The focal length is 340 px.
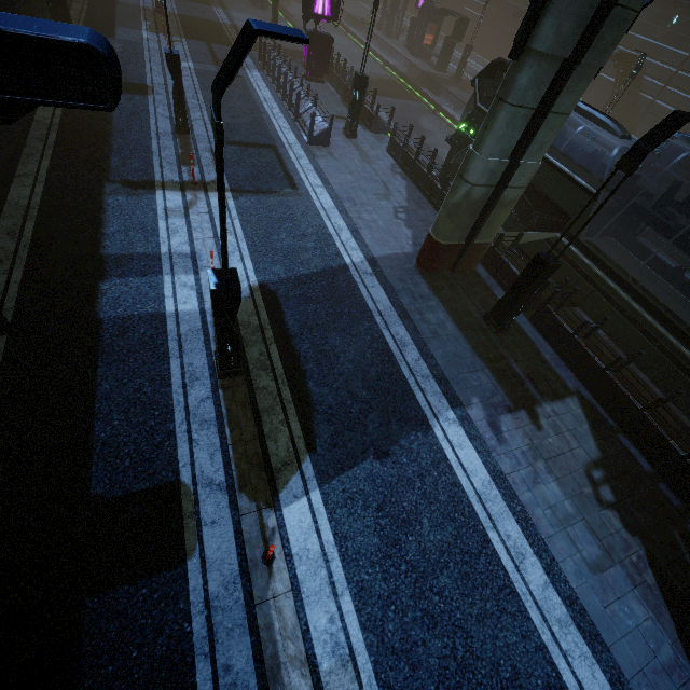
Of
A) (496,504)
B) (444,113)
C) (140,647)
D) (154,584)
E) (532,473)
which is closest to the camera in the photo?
(140,647)

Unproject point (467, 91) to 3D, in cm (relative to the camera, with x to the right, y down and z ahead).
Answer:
(1005, -2086, 2834)

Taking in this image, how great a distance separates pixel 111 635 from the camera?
453 centimetres

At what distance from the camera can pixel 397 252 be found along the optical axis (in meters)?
11.5

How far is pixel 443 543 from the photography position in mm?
6141

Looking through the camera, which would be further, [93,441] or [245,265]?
[245,265]

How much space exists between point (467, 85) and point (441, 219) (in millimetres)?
28227

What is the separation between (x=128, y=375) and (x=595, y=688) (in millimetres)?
9497

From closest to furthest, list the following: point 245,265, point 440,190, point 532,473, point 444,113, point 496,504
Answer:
1. point 496,504
2. point 532,473
3. point 245,265
4. point 440,190
5. point 444,113

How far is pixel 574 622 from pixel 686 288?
10020 millimetres

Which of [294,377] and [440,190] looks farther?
[440,190]

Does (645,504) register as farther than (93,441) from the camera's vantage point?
Yes

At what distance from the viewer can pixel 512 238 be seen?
41.0 feet

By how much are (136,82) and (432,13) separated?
92.2ft

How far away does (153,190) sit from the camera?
10.7 metres

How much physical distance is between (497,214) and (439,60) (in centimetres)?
2896

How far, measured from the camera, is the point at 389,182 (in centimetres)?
1466

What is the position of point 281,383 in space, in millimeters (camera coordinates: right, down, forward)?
(-1362, 826, 7449)

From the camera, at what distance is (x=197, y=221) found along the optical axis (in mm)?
10188

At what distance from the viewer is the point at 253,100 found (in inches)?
668

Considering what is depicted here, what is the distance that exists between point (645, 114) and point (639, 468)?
33883mm

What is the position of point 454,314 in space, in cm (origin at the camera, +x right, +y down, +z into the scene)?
(323, -91, 1018)

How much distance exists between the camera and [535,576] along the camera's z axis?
6145mm
